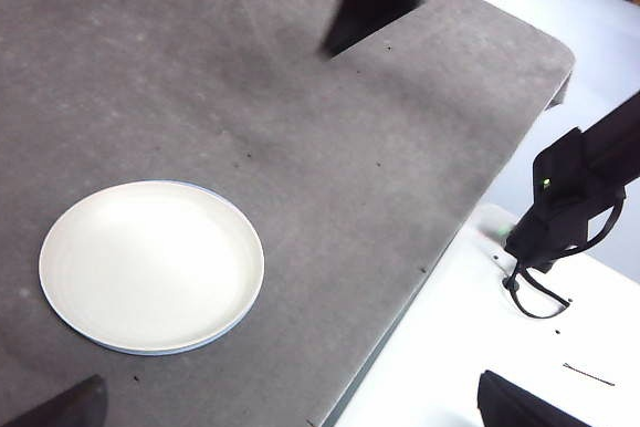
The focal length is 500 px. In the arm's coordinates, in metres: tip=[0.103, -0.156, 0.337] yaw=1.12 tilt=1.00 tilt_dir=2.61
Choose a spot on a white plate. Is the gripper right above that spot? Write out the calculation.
White plate: at (151, 267)
Where the gripper would land: below the picture
Gap right in the picture ≈ -0.106 m
Gap up in the picture ≈ 0.250 m
Picture right, in the arm's axes = (cos(yaw), sin(yaw)) = (cos(1.12), sin(1.12)) = (0.436, 0.900)
Picture up, in the arm's axes = (-sin(yaw), cos(yaw)) = (-0.900, 0.436)
Move = gap right * picture right + gap up * picture up = -0.106 * (0.436, 0.900) + 0.250 * (-0.900, 0.436) = (-0.271, 0.014) m
Goal = tip + move = (0.103, -0.156) + (-0.271, 0.014) = (-0.168, -0.142) m
Distance to move = sqrt((-0.271)^2 + 0.014^2) = 0.271 m
Lined up (within 0.02 m)? 0.271 >= 0.02, so no
